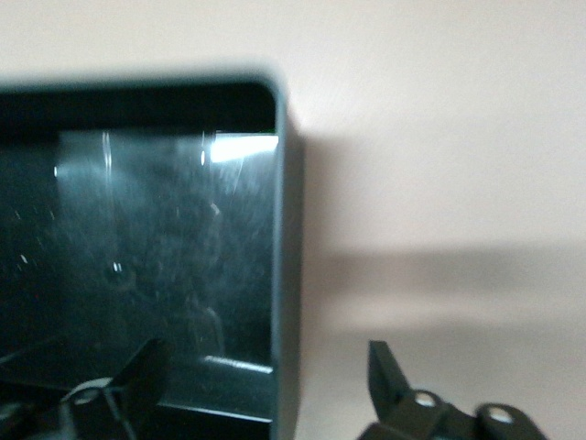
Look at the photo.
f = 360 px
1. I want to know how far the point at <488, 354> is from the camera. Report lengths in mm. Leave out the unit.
240
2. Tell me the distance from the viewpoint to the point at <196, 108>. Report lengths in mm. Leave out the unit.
216
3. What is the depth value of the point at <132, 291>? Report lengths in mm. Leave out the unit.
293
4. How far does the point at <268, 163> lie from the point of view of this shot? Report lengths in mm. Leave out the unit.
261
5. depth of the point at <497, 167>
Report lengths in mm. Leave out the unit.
232
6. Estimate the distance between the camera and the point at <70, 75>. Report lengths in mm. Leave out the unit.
297
